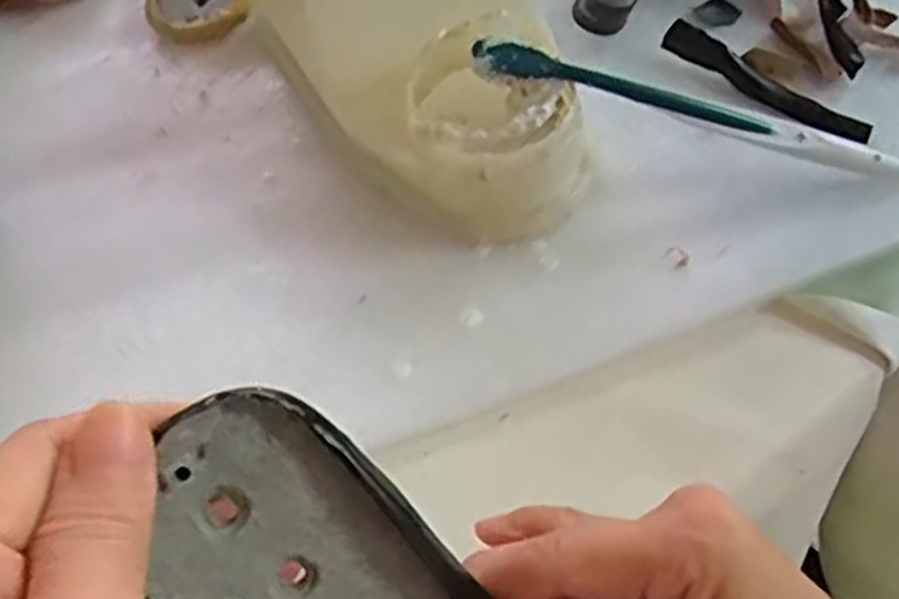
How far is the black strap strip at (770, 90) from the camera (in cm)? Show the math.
Edge pixels: (667, 31), (867, 144)
True span ~ 10.5 cm
Apparent span = sqrt((867 - 667)**2 + (144 - 31)**2) = 230 px
Focal length ~ 900 px
Depth = focal length * true span / apparent span = 900 * 10.5 / 230 = 41.1 cm
